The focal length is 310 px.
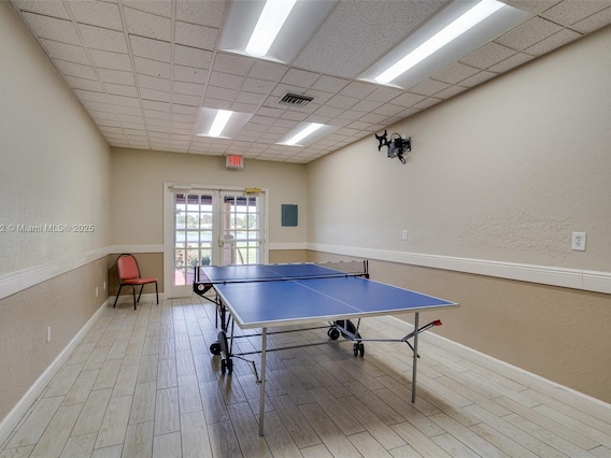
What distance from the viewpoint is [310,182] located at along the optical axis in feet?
21.3

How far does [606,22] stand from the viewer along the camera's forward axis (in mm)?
2090

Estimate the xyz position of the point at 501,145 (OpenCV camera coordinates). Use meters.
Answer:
(1.74, -0.74, 2.81)

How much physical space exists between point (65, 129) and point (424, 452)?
12.5 ft

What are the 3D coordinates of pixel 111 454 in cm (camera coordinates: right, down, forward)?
(-107, 124, 171)

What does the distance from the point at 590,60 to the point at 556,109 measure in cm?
34

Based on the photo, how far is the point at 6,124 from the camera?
186 centimetres

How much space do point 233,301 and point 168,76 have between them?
82.3 inches

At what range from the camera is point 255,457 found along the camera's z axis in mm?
1709

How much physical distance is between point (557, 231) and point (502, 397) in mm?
1316

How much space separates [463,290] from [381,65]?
2.26 metres

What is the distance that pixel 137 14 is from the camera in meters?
1.96

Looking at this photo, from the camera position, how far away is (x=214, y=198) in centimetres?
591

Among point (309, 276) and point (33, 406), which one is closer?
point (33, 406)

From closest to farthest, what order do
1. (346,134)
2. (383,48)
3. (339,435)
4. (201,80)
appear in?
(339,435) < (383,48) < (201,80) < (346,134)

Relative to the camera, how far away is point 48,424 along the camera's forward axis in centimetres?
196

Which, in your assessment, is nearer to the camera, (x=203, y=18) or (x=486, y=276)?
(x=203, y=18)

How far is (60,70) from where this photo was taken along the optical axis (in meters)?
2.66

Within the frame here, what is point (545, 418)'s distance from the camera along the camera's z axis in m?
2.12

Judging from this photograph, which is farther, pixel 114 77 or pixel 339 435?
pixel 114 77

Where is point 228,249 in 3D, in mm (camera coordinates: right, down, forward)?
(-1503, 406, 6087)

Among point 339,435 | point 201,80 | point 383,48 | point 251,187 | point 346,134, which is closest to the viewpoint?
point 339,435

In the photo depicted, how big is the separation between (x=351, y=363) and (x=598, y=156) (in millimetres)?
2480
